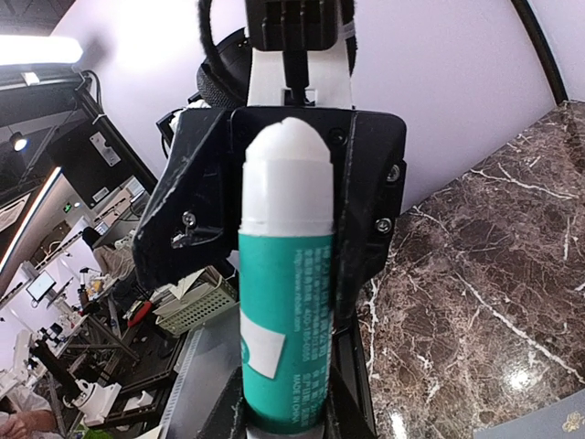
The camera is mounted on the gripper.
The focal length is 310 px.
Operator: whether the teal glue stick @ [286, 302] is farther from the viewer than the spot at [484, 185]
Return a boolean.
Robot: false
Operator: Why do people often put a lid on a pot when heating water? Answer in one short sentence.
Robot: A lid traps heat and steam, so the water boils sooner.
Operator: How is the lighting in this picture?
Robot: The scene is brightly lit, with a glaring light at the upper left and shiny reflections on the brown stone-patterned surface.
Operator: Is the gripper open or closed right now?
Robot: It looks closed around a tube-shaped object, or nearly so, with the object held in front of the black jaws.
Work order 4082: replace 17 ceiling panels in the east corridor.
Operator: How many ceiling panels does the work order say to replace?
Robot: 17 ceiling panels
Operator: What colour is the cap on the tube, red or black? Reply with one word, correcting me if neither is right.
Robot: White
